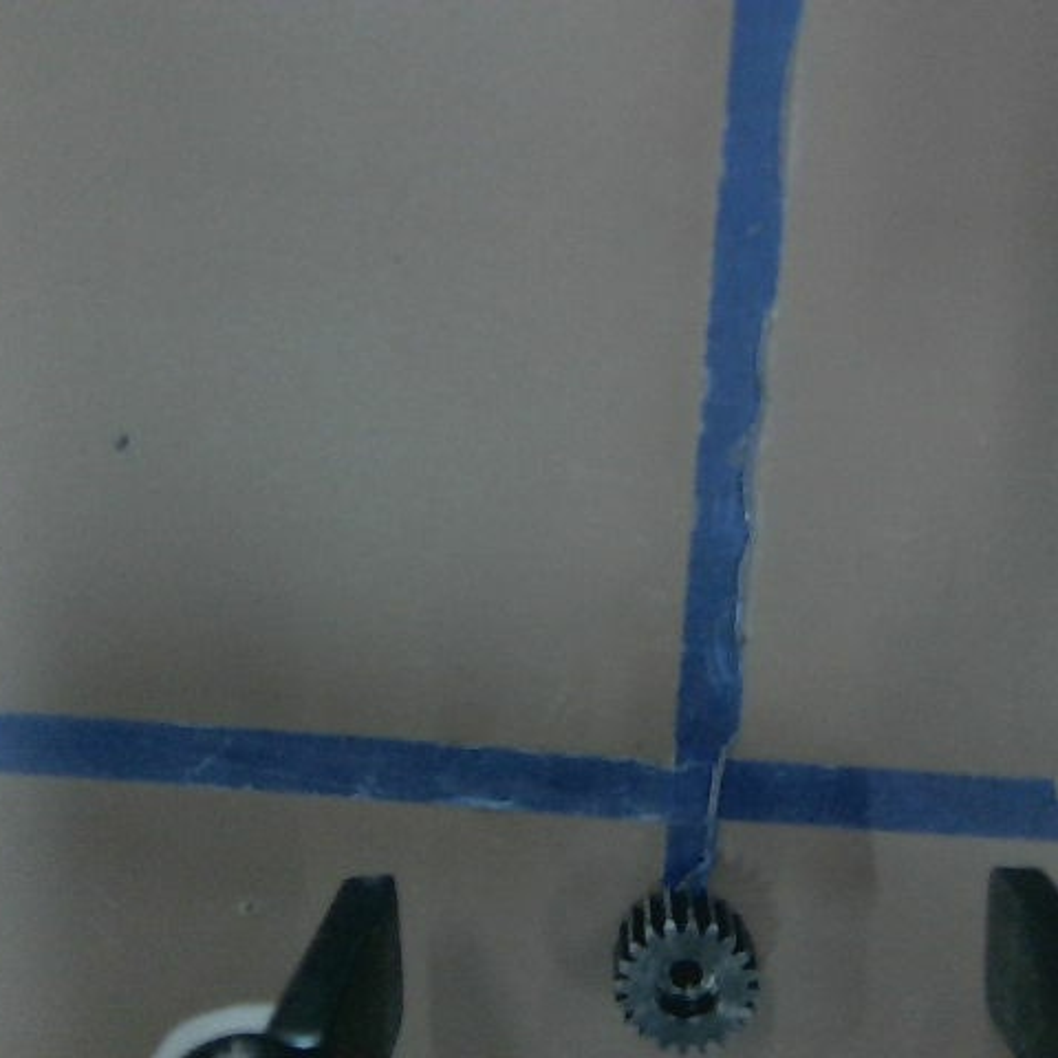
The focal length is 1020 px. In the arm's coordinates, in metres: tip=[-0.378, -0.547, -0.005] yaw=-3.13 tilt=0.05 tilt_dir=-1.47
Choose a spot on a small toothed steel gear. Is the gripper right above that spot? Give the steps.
Small toothed steel gear: at (686, 968)
Going straight down, the gripper lands at: (686, 899)
Error right in the image ≈ 0.000 m
Error up in the image ≈ -0.008 m
Image right, in the arm's axes = (cos(yaw), sin(yaw)) = (cos(-3.13), sin(-3.13)) = (-1.000, -0.012)
Image up, in the arm's axes = (-sin(yaw), cos(yaw)) = (0.012, -1.000)
Move = error right * image right + error up * image up = 0.000 * (-1.000, -0.012) + (-0.008) * (0.012, -1.000) = (0.000, 0.008) m
New position = tip + move = (-0.378, -0.547) + (0.000, 0.008) = (-0.378, -0.539) m
Length of the move = sqrt(0.000^2 + 0.008^2) = 0.008 m
Lined up (within 0.02 m)? 0.008 < 0.02, so yes
